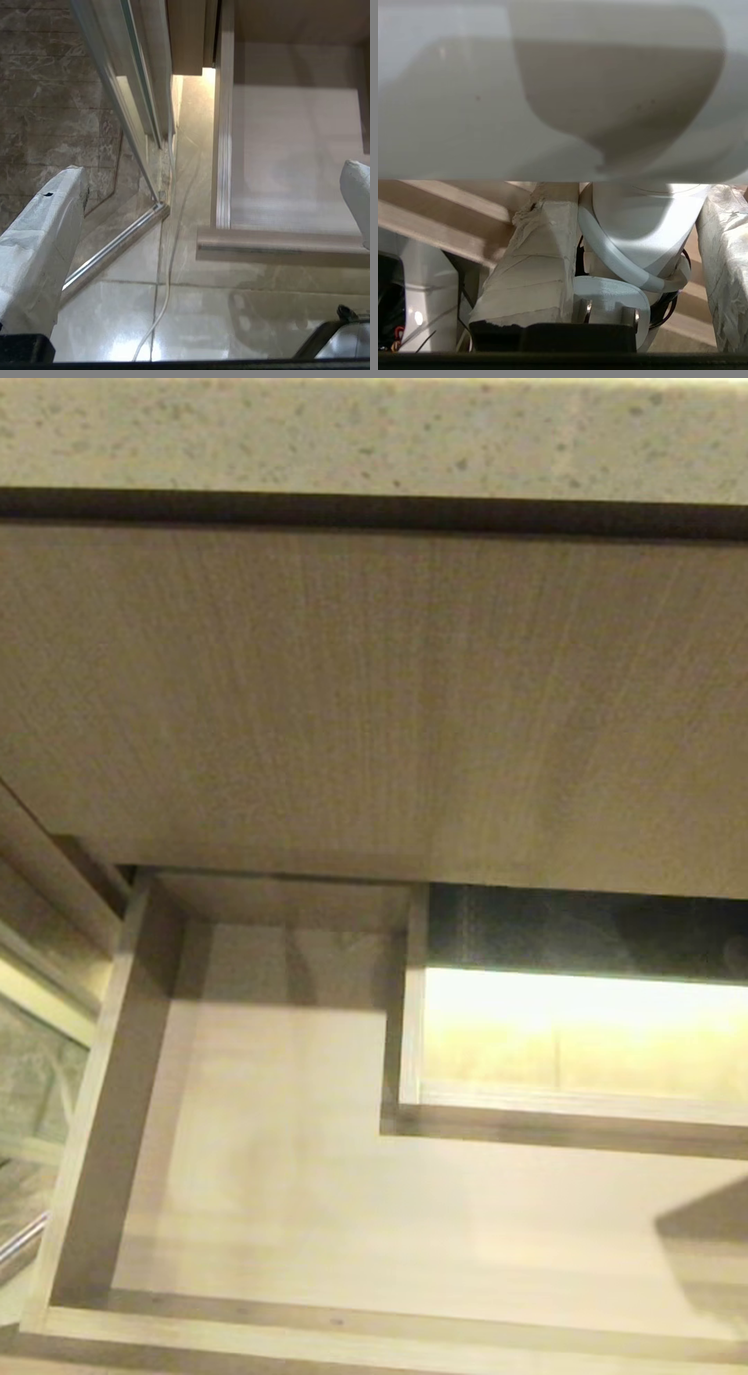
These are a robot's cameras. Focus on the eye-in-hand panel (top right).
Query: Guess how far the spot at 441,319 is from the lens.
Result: Its depth is about 64.5 cm.
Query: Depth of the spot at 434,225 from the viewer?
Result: Around 35.7 cm.
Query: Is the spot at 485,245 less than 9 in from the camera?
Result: No.
